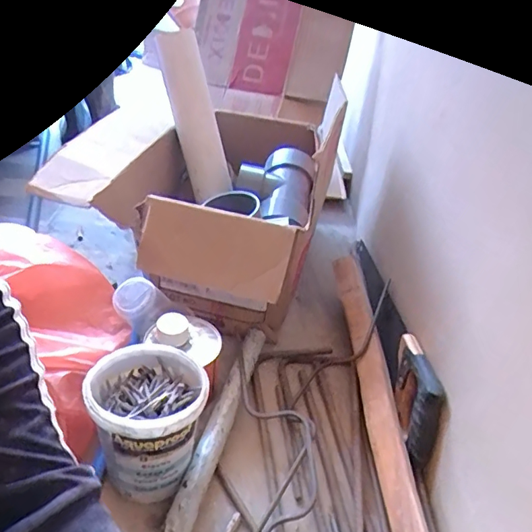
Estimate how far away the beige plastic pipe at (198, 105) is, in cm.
91.4
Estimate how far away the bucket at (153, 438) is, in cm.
55.6
